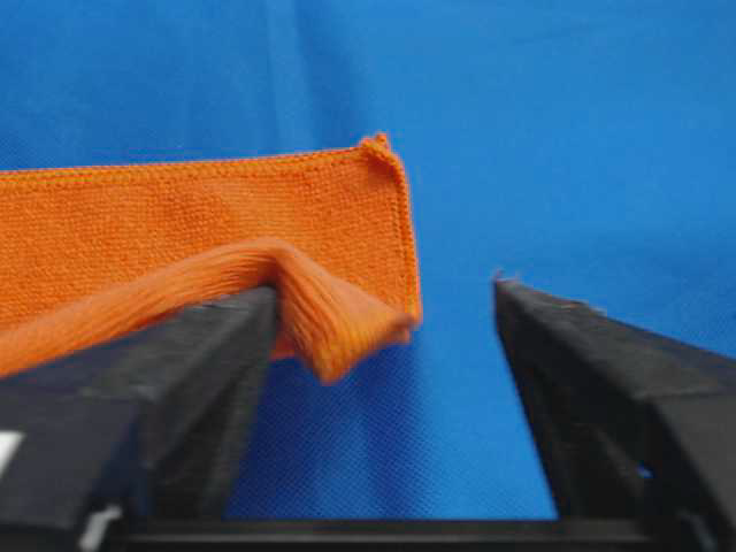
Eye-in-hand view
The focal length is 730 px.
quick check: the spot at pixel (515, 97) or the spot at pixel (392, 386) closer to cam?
the spot at pixel (392, 386)
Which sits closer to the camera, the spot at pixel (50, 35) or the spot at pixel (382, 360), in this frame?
the spot at pixel (382, 360)
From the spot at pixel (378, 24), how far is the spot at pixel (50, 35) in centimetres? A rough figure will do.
12 centimetres
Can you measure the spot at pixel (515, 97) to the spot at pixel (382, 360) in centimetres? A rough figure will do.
11 centimetres
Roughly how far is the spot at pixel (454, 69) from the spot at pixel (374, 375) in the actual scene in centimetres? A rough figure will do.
12 centimetres
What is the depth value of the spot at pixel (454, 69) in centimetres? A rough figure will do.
27 centimetres
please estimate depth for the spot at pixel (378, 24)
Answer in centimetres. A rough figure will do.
28 centimetres
